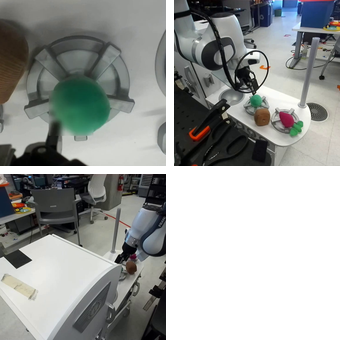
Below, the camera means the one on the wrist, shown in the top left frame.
Input: The green sponge at pixel (83, 105) width?
Output: about 6.2 cm
Input: Which has the lower depth value, the green sponge at pixel (83, 105) or the burner at pixel (106, 60)?
Output: the green sponge
Input: How far are the green sponge at pixel (83, 105) and the burner at pixel (106, 60) from each other?
Output: about 7.3 cm
